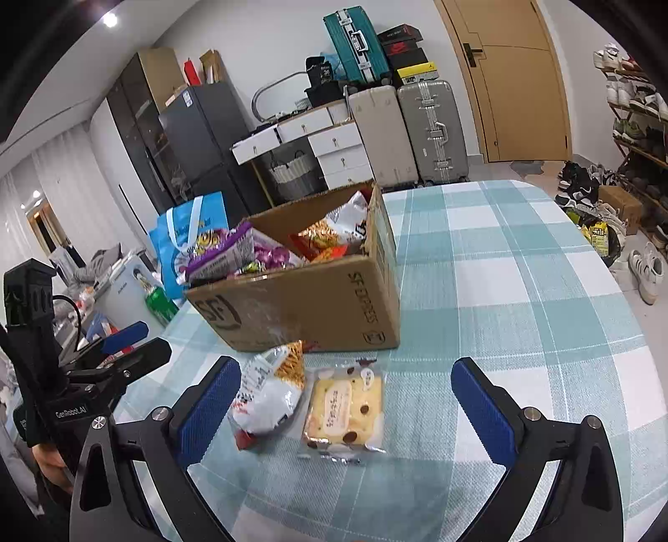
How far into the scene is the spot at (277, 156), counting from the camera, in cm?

212.9 cm.

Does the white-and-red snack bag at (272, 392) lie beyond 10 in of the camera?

Nope.

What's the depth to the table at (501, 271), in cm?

24.7 cm.

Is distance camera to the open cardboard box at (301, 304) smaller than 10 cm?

Nope.

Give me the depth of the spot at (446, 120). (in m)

1.261 m.

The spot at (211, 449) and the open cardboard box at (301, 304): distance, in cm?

17.6 cm.

